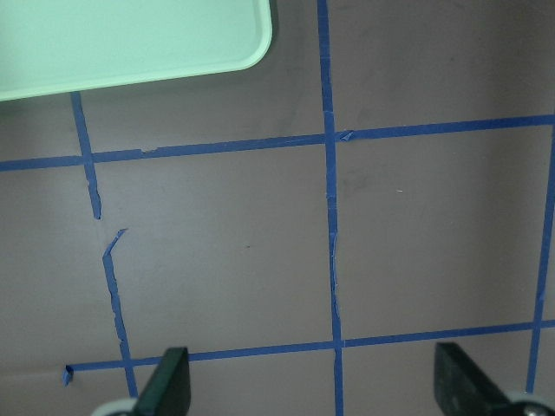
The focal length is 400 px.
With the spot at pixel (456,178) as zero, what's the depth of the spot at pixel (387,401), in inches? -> Around 2.8 inches deeper.
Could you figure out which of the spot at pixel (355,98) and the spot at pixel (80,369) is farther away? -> The spot at pixel (80,369) is deeper.
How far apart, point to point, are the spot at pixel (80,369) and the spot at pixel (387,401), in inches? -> Somewhere around 14.6 inches.
